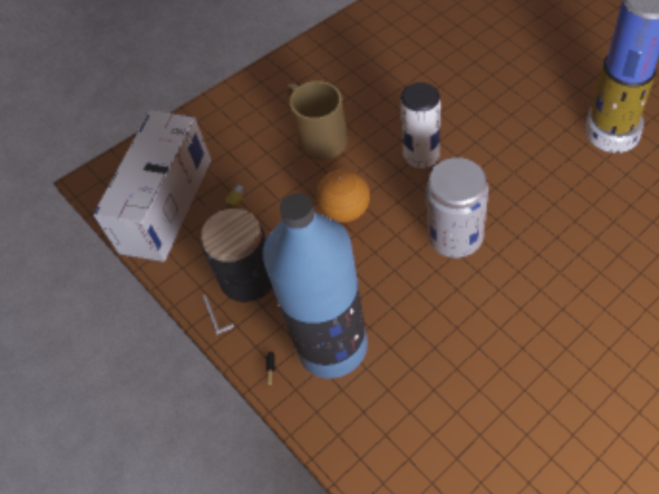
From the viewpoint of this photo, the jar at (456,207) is 95 centimetres away.
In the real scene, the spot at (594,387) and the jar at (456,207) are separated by 28 centimetres, point to point.
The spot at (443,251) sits 104 centimetres from the camera.
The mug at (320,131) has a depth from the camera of 111 centimetres.
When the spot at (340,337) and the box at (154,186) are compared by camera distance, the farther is the box at (154,186).
